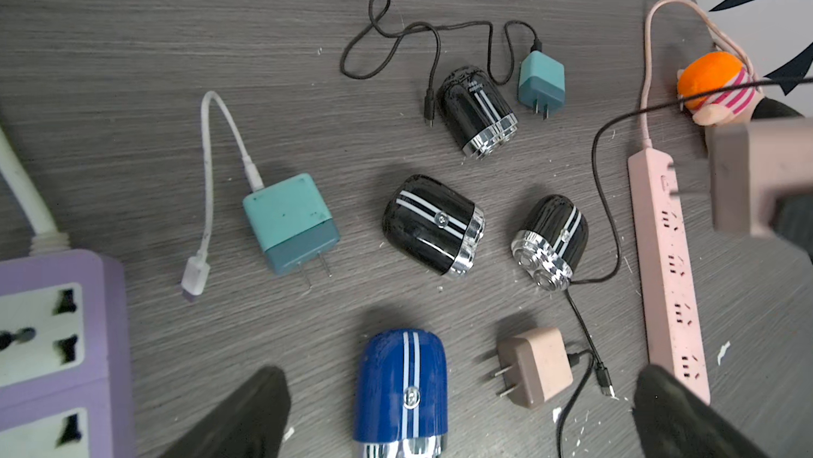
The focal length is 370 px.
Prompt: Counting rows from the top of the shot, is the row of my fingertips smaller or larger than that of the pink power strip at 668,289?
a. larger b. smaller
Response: a

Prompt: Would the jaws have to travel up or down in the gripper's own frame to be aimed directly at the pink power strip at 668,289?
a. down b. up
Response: a

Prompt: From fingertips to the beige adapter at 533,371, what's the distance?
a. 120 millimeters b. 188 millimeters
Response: b

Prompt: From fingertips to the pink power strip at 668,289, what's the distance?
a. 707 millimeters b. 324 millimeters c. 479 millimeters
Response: b

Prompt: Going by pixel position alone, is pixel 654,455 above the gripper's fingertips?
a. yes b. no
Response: b

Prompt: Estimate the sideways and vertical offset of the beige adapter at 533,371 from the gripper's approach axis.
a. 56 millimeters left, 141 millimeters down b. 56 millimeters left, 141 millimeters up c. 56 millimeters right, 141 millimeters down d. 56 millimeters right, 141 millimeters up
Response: c

